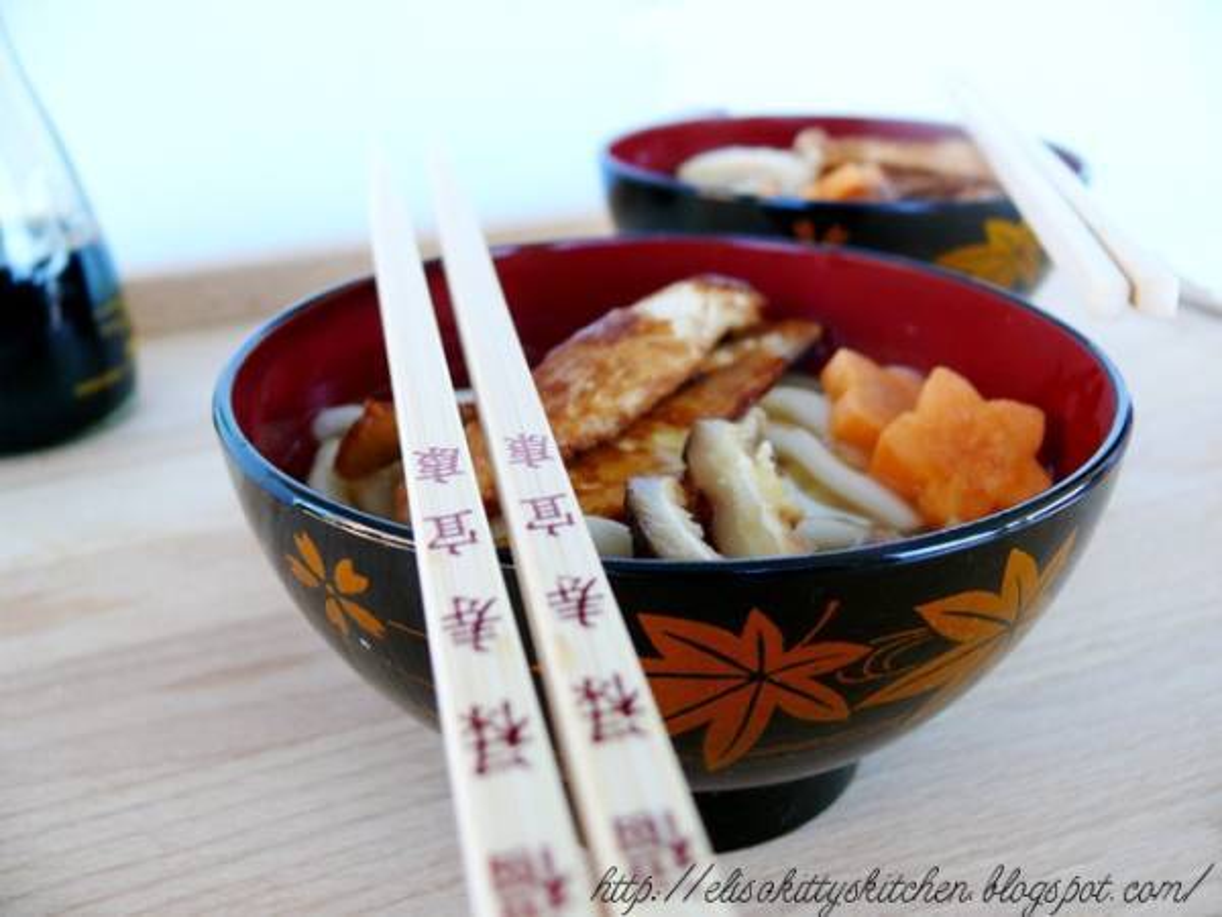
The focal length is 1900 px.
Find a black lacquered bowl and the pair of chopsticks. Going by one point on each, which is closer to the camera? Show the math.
Black lacquered bowl: at (719, 622), depth ≈ 27.6 cm
Pair of chopsticks: at (1070, 219), depth ≈ 37.0 cm
Comparison: 27.6 < 37.0
Closer: black lacquered bowl
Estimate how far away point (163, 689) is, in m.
0.372
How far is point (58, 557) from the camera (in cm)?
41.9
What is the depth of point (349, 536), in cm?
28.5
